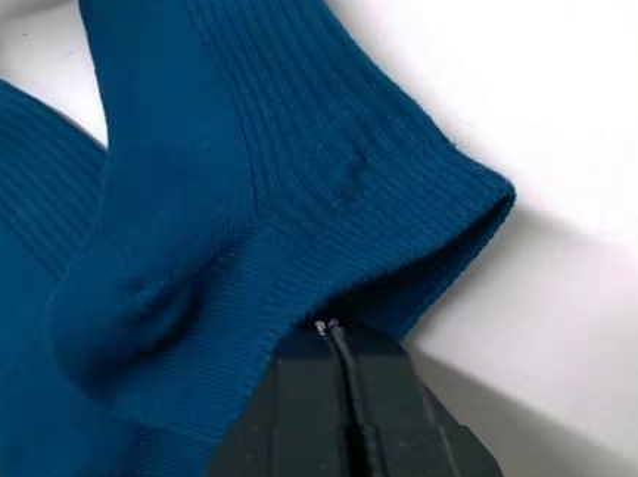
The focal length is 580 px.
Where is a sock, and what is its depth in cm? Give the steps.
Location: (279, 184)
Edge pixels: (48, 322), (359, 49)
Span in pixels = √((359 - 48)² + (322 - 49)²) = 414 px
Physical span ≈ 9.1 cm
Depth = focal length × physical span / span in pixels = 580 × 9.1 / 414 = 12.7 cm
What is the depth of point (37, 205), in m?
0.16
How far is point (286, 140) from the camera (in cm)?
12.1
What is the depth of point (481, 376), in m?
0.10
